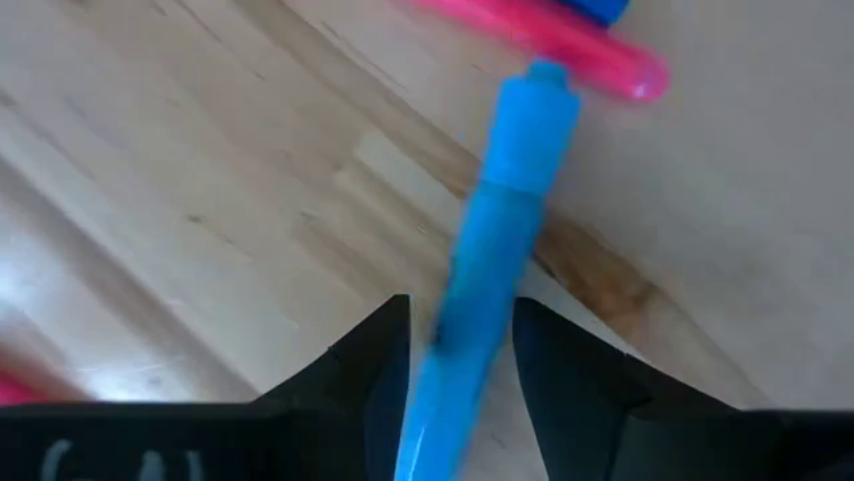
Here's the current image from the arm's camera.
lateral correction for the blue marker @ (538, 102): right by 14 mm
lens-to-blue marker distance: 97 mm
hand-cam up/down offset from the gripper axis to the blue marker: up by 52 mm
